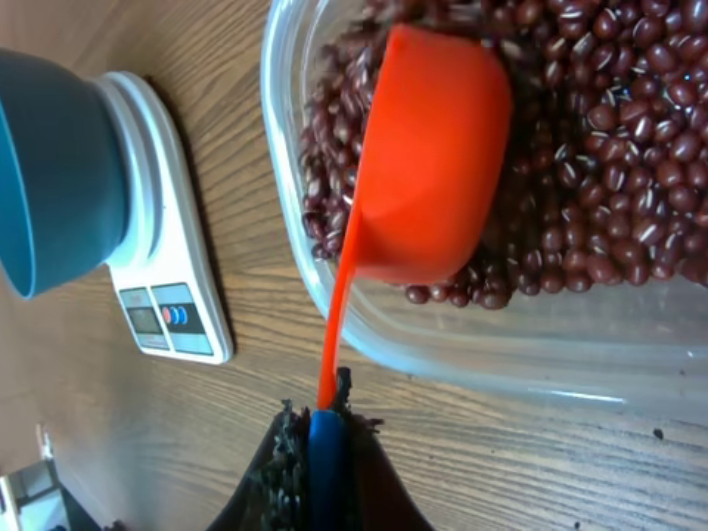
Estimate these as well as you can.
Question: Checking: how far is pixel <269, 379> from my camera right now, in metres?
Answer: Around 0.313 m.

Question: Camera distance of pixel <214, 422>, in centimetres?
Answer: Looks like 38.5 cm.

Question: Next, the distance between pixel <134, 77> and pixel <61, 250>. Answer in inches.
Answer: Looks like 5.2 in.

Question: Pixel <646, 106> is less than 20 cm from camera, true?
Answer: yep

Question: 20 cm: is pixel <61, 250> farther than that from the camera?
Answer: yep

